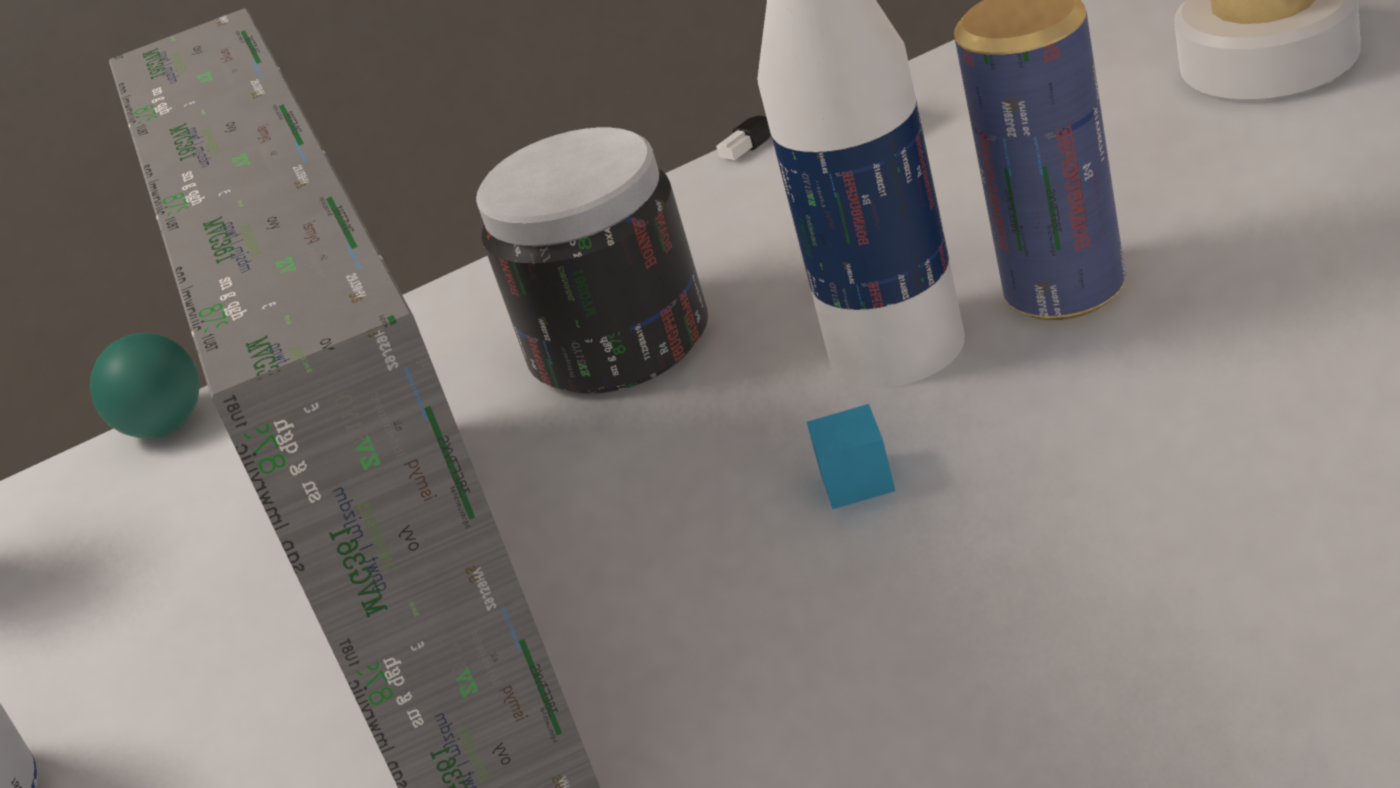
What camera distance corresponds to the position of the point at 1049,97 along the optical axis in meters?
0.754

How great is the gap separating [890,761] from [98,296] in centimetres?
82.0

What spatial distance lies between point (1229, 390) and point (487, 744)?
335 millimetres

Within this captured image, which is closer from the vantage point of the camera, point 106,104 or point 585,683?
point 585,683

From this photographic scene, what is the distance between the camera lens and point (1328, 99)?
0.913 m

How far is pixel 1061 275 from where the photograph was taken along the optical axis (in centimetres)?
80.0

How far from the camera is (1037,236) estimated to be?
2.595ft

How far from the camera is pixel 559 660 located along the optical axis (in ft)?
2.348

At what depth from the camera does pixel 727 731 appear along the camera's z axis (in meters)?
0.662

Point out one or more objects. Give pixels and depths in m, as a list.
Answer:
- jar [592, 260]: 0.816 m
- can [1042, 154]: 0.768 m

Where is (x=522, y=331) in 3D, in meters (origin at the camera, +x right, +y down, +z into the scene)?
(-0.080, -0.028, 0.855)

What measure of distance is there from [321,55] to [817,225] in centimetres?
61.0

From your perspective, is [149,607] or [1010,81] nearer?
[1010,81]

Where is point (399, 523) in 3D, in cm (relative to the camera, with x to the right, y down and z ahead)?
(-8.6, 3.7, 54.4)

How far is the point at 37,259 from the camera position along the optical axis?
4.102 ft

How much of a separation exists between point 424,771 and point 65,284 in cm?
78.0

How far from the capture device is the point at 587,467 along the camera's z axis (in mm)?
815

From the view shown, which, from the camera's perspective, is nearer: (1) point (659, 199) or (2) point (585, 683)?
(2) point (585, 683)
